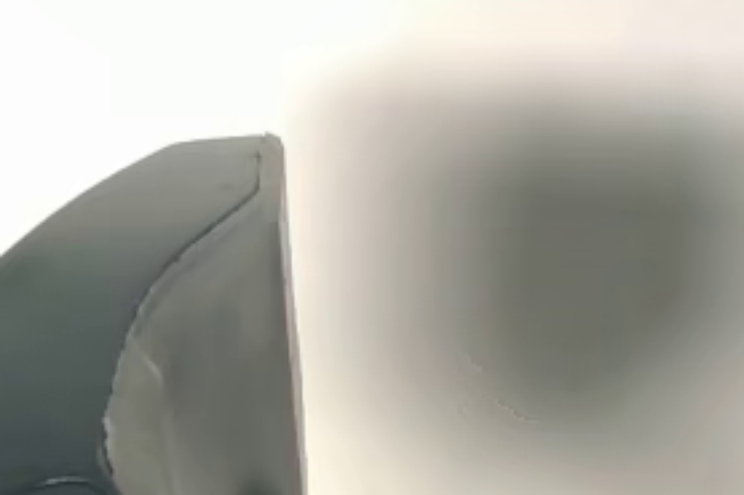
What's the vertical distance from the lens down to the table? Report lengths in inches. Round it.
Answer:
10 inches
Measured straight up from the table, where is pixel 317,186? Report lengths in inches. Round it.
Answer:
0 inches
